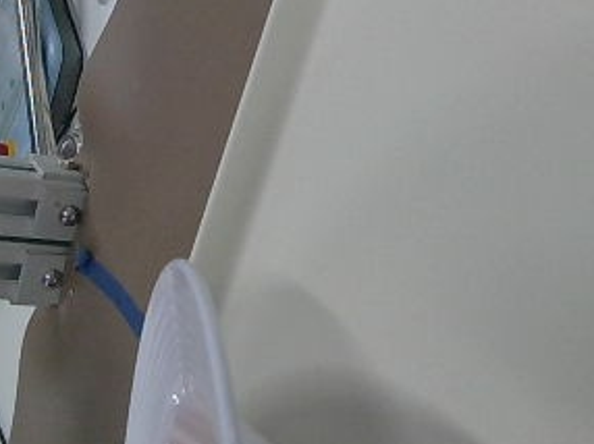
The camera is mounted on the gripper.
Tell me the distance from the viewpoint to the spot @ [495, 250]. Report lengths in centimeters. Number only.
Answer: 23.1
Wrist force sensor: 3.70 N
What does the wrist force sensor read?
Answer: The wrist force sensor reads 3.70 N.
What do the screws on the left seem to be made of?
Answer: Shiny metal
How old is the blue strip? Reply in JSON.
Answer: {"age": null, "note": "can't tell from the photo"}
What's the as-the-crow-flies distance from the spot at [113, 154] to the spot @ [495, 250] in centimeters? Number only.
Answer: 23.0
How far does the camera sit from the spot at [408, 121] in centimeters? Number only.
Answer: 25.9
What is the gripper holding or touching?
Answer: A translucent whitish piece with a rounded rim is in view at the bottom, but I can't tell whether the gripper is holding or touching it.
